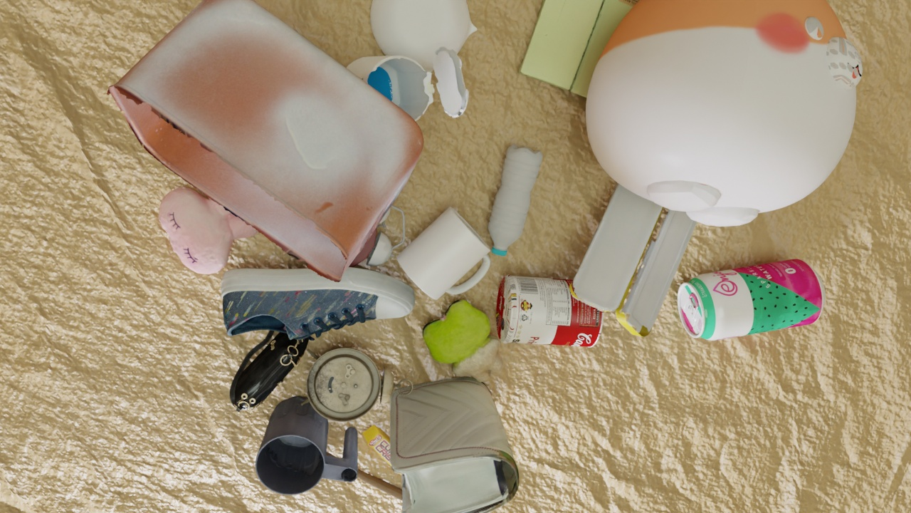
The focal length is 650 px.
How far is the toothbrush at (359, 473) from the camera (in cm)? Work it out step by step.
Edge pixels: (326, 455), (402, 493)
Physical size across the line of sight ~ 11.9 cm
Size in pixels = sqrt((402 - 326)**2 + (493 - 455)**2) = 85 px
Depth = focal length * physical size / size in pixels = 650 * 11.9 / 85 = 91.0 cm
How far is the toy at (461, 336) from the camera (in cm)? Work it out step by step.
Edge pixels: (424, 327), (491, 379)
Physical size across the line of sight ~ 11.1 cm
Size in pixels = sqrt((491 - 424)**2 + (379 - 327)**2) = 85 px
Depth = focal length * physical size / size in pixels = 650 * 11.1 / 85 = 84.9 cm
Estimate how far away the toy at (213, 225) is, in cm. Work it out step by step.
Edge pixels: (159, 206), (229, 253)
Physical size across the line of sight ~ 10.1 cm
Size in pixels = sqrt((229 - 159)**2 + (253 - 206)**2) = 84 px
Depth = focal length * physical size / size in pixels = 650 * 10.1 / 84 = 78.2 cm
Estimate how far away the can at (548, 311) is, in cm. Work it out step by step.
Edge pixels: (495, 308), (602, 314)
Physical size across the line of sight ~ 13.7 cm
Size in pixels = sqrt((602 - 495)**2 + (314 - 308)**2) = 107 px
Depth = focal length * physical size / size in pixels = 650 * 13.7 / 107 = 83.2 cm
